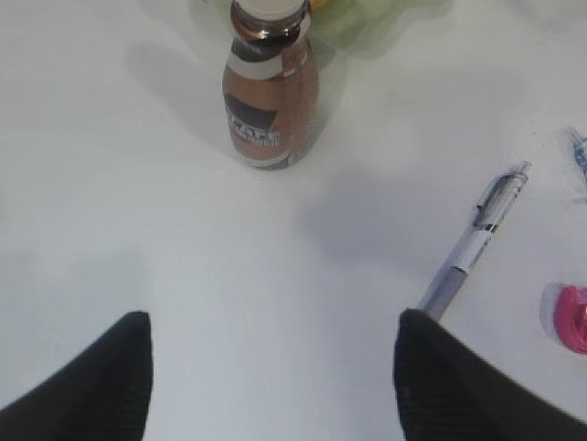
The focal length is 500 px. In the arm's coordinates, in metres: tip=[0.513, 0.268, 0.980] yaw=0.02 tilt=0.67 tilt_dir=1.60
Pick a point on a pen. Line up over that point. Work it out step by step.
Pen: at (473, 245)
Spot straight below the gripper: (269, 361)
Gap right in the picture ~ 0.134 m
Gap up in the picture ~ 0.074 m
Picture right, in the arm's axes = (cos(yaw), sin(yaw)) = (cos(0.02), sin(0.02)) = (1.000, 0.020)
Picture up, in the arm's axes = (-sin(yaw), cos(yaw)) = (-0.020, 1.000)
Move = gap right * picture right + gap up * picture up = 0.134 * (1.000, 0.020) + 0.074 * (-0.020, 1.000) = (0.133, 0.077) m
New position = tip + move = (0.513, 0.268) + (0.133, 0.077) = (0.646, 0.345) m
Length of the move = sqrt(0.133**2 + 0.077**2) = 0.154 m
Lined up already (within 0.02 m)? 0.154 >= 0.02, so no
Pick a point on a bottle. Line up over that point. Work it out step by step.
Bottle: at (269, 85)
Spot straight below the gripper: (269, 361)
Gap right in the picture ~ -0.001 m
Gap up in the picture ~ 0.136 m
Picture right, in the arm's axes = (cos(yaw), sin(yaw)) = (cos(0.02), sin(0.02)) = (1.000, 0.020)
Picture up, in the arm's axes = (-sin(yaw), cos(yaw)) = (-0.020, 1.000)
Move = gap right * picture right + gap up * picture up = -0.001 * (1.000, 0.020) + 0.136 * (-0.020, 1.000) = (-0.004, 0.136) m
New position = tip + move = (0.513, 0.268) + (-0.004, 0.136) = (0.509, 0.404) m
Length of the move = sqrt((-0.004)**2 + 0.136**2) = 0.136 m
Lined up already (within 0.02 m)? 0.136 >= 0.02, so no
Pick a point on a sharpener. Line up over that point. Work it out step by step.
Sharpener: at (572, 317)
Spot straight below the gripper: (269, 361)
Gap right in the picture ~ 0.186 m
Gap up in the picture ~ 0.027 m
Picture right, in the arm's axes = (cos(yaw), sin(yaw)) = (cos(0.02), sin(0.02)) = (1.000, 0.020)
Picture up, in the arm's axes = (-sin(yaw), cos(yaw)) = (-0.020, 1.000)
Move = gap right * picture right + gap up * picture up = 0.186 * (1.000, 0.020) + 0.027 * (-0.020, 1.000) = (0.185, 0.031) m
New position = tip + move = (0.513, 0.268) + (0.185, 0.031) = (0.698, 0.299) m
Length of the move = sqrt(0.185**2 + 0.031**2) = 0.188 m
Lined up already (within 0.02 m)? 0.188 >= 0.02, so no
